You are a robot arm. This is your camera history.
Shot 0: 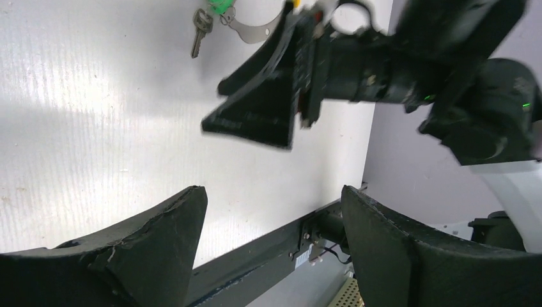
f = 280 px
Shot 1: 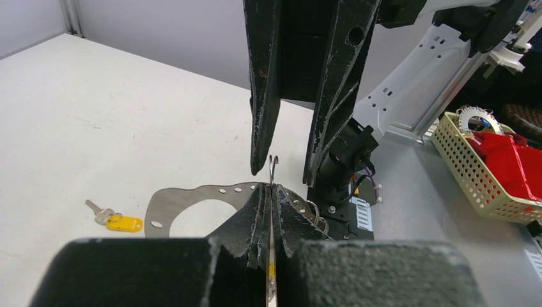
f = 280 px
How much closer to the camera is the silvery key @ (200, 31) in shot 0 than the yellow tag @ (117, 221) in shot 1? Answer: 8.3 cm
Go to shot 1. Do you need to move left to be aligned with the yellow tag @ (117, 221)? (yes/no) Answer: Yes
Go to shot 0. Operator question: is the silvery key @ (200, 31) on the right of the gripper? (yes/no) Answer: No
